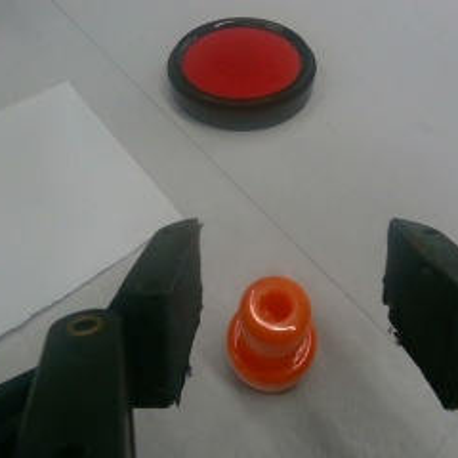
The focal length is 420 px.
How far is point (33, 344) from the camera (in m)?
0.13
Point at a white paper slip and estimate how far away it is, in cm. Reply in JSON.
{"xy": [0, 214], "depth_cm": 16.1}
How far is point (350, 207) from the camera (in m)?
0.16
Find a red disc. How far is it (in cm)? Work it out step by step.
Pixel: (241, 62)
Endpoints: (182, 62), (300, 62)
Size in the image = 300 - 182 = 118 px
True size ≈ 5.5 cm
Depth = focal length · true size / size in the image = 420 · 5.5 / 118 = 19.6 cm
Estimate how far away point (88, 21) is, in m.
0.23
